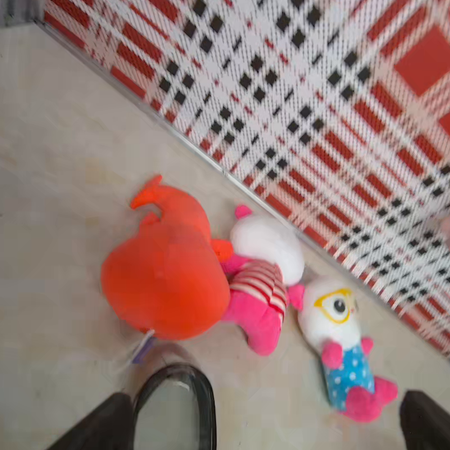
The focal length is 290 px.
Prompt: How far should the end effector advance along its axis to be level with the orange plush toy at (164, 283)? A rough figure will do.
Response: Around 0.15 m forward.

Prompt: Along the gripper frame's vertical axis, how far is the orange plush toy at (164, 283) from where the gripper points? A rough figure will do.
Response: It's 0.05 m down in the gripper's frame.

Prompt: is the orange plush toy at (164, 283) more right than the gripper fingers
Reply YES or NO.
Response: NO.

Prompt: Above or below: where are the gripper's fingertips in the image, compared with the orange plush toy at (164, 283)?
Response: In the image, the gripper's fingertips are below the orange plush toy at (164, 283).

